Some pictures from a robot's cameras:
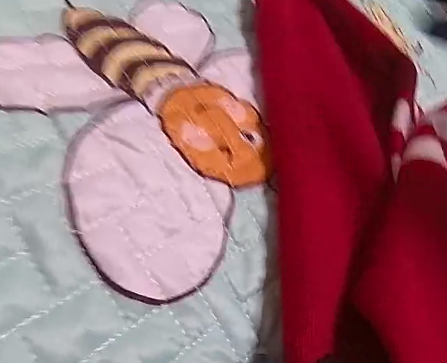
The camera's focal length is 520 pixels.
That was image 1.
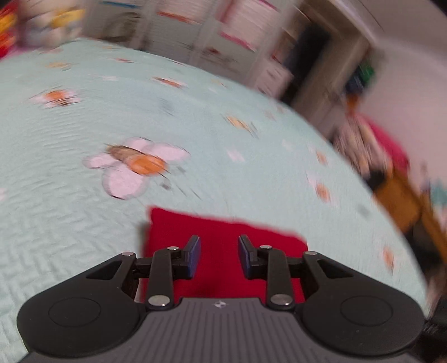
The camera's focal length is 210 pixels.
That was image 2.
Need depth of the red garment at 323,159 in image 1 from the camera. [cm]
23 cm
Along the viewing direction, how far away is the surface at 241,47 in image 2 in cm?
192 cm
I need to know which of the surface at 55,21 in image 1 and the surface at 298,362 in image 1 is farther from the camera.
The surface at 55,21 in image 1
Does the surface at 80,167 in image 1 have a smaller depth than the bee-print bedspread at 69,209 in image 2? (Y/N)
Y
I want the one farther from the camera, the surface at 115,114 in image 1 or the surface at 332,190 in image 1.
The surface at 332,190 in image 1
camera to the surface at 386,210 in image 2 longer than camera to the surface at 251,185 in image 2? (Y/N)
Y
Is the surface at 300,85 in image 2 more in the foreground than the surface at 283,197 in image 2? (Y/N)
N
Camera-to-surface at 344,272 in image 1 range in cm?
19 cm
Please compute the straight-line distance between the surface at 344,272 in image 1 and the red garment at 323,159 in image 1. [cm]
6 cm
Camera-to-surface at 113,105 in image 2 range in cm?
44 cm
